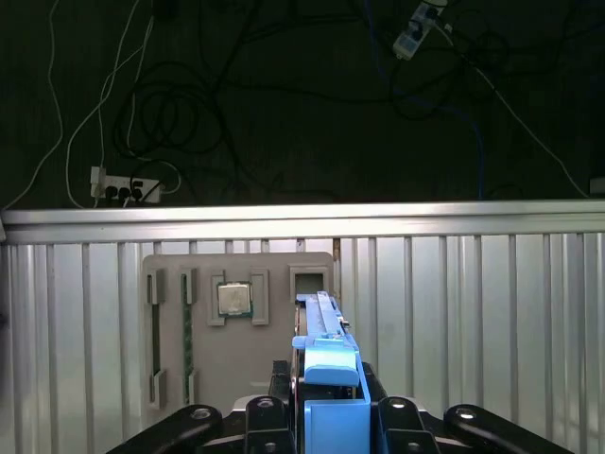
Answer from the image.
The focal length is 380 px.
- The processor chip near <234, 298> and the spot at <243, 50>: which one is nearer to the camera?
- The processor chip near <234, 298>.
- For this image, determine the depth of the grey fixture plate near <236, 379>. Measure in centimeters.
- 40.8 centimeters.
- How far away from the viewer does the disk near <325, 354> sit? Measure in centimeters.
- 13.2 centimeters.
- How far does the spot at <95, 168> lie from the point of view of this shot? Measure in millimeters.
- 1225 millimeters.
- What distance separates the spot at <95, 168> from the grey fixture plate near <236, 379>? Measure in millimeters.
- 1085 millimeters.
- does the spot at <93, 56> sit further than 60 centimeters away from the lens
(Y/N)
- Y.
